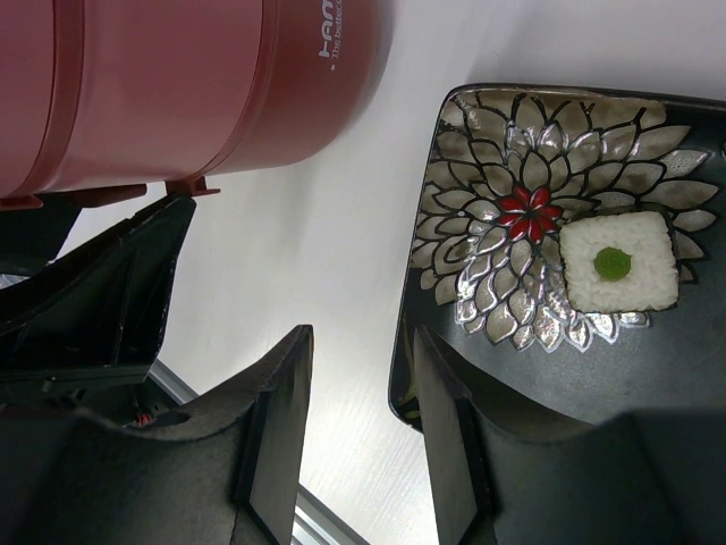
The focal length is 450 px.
Prompt: left or right: which way should the black flower-patterned plate at (525, 158) move to be centred horizontally in the shot?
Response: left

Prompt: Is rightward gripper motion going to take it toward the small white square?
Response: yes

Prompt: In the direction the gripper is pointing, would moving 60 mm leave the fingertips short of the small white square?
Response: no

